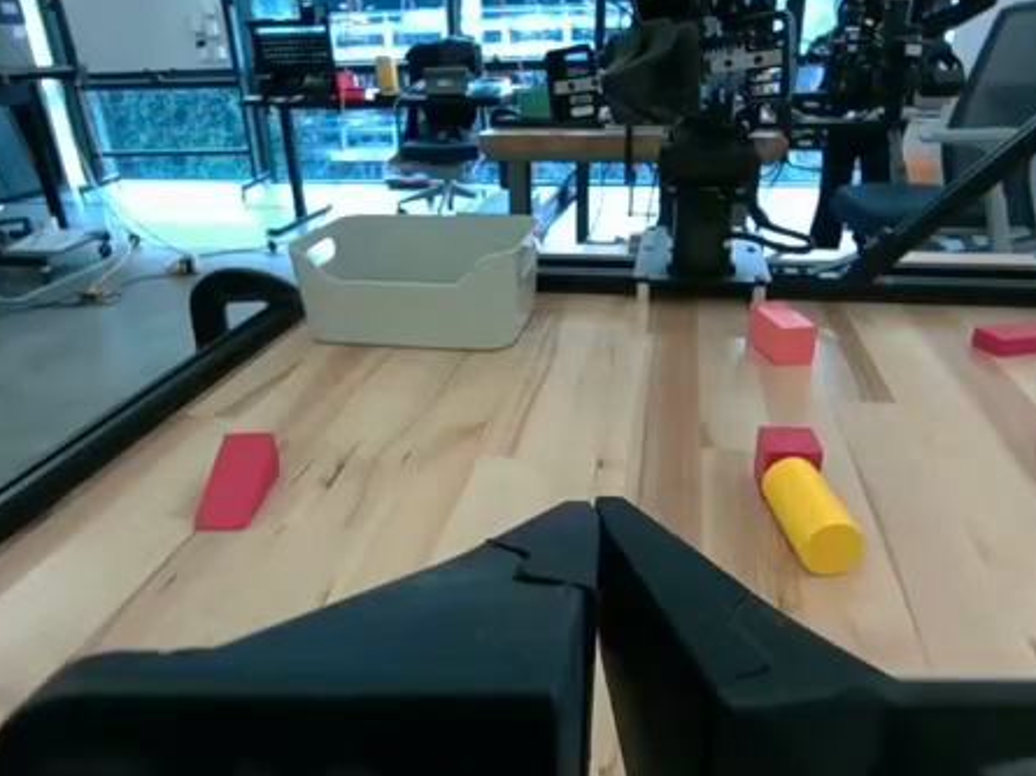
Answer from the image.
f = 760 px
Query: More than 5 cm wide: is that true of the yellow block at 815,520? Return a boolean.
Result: false
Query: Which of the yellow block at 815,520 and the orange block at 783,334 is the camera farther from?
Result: the orange block
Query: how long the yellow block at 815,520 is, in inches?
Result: 2.6 in
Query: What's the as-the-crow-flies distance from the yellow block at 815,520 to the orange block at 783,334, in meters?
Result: 0.252 m
